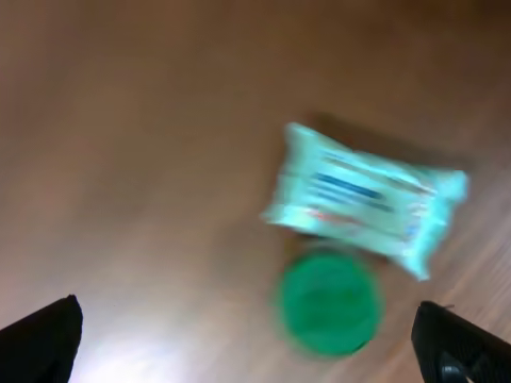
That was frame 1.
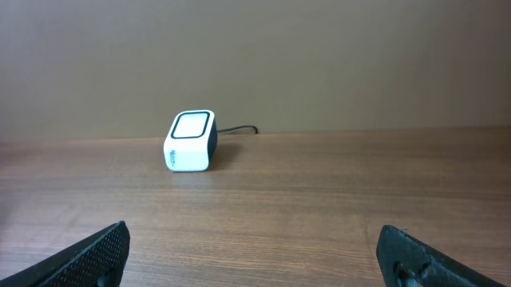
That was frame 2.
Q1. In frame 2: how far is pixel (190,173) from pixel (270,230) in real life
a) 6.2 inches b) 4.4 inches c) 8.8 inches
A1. c

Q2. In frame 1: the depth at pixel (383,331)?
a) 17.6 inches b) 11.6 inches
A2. b

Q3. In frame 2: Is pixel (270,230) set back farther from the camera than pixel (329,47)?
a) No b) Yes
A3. a

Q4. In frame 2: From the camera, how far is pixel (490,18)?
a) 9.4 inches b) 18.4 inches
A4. b

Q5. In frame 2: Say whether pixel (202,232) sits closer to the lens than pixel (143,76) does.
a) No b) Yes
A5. b

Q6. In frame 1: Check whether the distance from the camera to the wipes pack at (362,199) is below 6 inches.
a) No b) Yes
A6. a

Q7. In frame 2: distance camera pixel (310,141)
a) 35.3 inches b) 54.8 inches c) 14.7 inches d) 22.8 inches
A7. d

